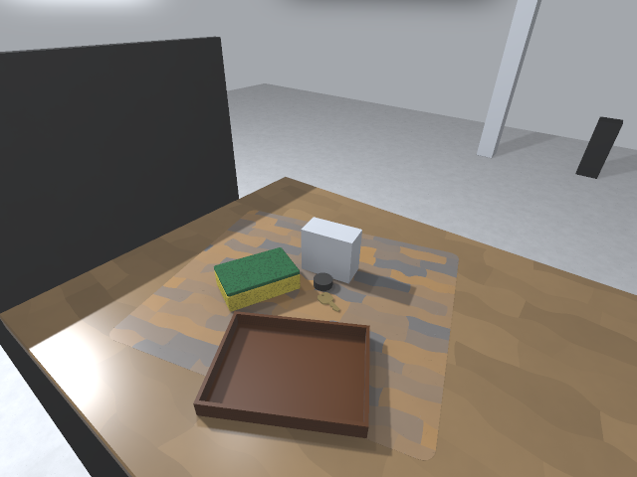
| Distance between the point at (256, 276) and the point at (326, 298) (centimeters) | 10.7 |
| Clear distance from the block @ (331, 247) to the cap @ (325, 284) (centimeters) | 0.6 |
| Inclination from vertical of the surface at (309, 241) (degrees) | 0 |
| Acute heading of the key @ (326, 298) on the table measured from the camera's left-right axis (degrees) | 55 |
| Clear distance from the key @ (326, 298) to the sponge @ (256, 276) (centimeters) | 3.2 |
